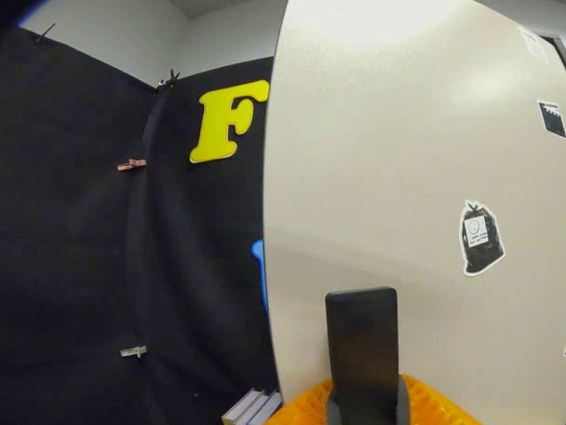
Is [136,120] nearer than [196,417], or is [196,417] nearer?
[196,417]

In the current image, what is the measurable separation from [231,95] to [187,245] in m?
0.584

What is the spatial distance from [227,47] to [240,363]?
1356 mm

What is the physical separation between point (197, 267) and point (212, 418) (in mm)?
594

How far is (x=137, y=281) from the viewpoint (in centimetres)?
90.5

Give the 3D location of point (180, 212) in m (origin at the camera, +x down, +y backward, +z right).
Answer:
(-0.010, -0.956, -0.337)

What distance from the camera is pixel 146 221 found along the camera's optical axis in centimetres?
97.0

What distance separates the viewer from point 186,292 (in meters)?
0.892

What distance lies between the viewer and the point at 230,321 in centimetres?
86.6

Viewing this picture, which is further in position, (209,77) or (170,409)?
(209,77)

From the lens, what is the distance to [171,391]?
0.813 metres

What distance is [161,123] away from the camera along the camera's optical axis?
42.54 inches

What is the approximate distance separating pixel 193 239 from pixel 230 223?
13.6 cm

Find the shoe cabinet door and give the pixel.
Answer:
(422,179)

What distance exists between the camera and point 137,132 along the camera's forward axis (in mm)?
1051

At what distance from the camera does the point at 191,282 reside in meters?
0.891

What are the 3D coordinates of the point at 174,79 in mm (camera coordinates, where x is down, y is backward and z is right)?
(-642, -1134, -504)
